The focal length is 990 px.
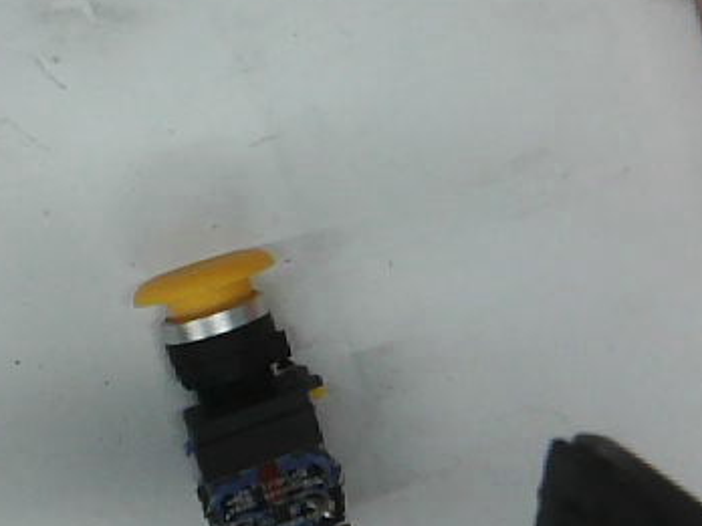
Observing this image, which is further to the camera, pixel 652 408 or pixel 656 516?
pixel 652 408

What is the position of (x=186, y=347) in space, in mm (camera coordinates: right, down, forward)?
(-42, 21, 248)

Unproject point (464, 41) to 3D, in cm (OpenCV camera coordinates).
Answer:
(3.3, -6.5, 29.6)

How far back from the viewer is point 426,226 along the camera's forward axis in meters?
0.292

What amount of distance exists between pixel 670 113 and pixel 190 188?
5.77 inches

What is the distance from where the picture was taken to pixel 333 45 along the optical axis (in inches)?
11.33

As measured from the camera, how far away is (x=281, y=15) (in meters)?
0.285

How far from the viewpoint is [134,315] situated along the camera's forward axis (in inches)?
10.76

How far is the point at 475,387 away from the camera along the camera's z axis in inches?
11.53

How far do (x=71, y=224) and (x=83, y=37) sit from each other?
5.3 centimetres

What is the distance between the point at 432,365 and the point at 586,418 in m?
0.049

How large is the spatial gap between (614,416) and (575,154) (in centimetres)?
7.8

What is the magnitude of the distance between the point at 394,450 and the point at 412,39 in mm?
120

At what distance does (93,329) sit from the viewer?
0.886 feet

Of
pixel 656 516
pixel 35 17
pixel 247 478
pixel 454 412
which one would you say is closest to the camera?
pixel 656 516

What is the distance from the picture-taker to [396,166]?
290 mm

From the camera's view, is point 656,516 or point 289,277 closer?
point 656,516

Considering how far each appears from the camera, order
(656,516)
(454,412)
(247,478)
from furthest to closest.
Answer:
1. (454,412)
2. (247,478)
3. (656,516)

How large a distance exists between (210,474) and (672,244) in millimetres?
156

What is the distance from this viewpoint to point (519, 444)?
295 millimetres

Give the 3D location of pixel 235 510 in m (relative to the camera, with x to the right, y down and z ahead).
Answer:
(-0.029, 0.063, 0.248)

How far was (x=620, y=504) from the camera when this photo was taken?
0.326ft

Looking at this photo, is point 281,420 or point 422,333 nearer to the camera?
point 281,420
